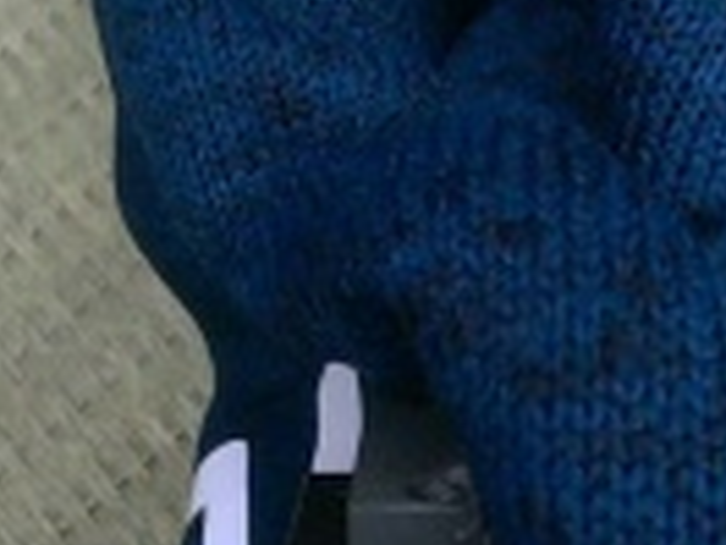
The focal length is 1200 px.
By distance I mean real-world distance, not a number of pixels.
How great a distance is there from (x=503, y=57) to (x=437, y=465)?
43 millimetres

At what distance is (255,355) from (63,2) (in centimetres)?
28.7

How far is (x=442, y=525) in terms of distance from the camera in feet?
0.269

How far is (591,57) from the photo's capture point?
9.6 centimetres

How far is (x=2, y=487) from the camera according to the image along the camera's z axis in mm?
358

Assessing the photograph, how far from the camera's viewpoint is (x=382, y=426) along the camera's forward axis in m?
0.093

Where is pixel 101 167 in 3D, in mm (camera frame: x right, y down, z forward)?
(-78, -31, 377)

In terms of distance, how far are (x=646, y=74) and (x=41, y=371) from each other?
0.981 feet

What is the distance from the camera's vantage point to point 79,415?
0.360m

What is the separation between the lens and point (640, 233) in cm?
8.4

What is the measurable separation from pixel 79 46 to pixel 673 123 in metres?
0.321

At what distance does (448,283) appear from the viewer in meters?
0.086

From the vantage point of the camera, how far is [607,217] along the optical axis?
0.281ft

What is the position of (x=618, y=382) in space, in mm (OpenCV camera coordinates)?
(17, 7, 78)

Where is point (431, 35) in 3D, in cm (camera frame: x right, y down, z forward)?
(0.8, -2.6, 13.3)

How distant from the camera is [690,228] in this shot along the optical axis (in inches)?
3.48
